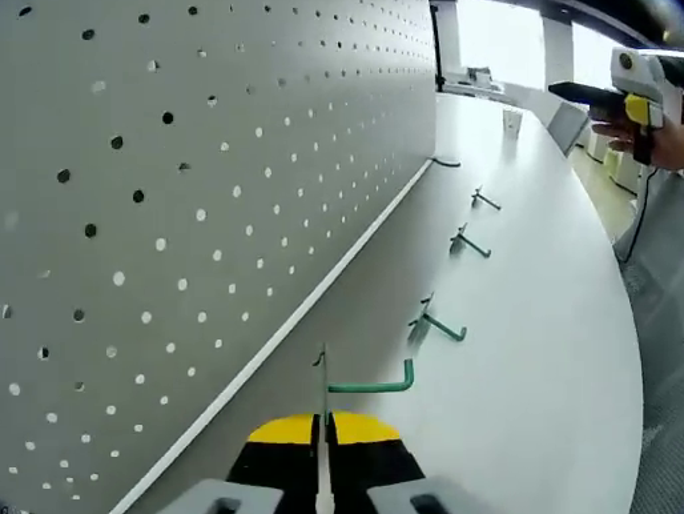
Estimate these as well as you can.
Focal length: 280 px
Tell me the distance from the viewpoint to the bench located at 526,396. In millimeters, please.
160
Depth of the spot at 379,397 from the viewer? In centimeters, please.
17.6
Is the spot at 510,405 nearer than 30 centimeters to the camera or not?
yes
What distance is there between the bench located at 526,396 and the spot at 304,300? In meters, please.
0.202
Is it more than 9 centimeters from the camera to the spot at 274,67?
yes
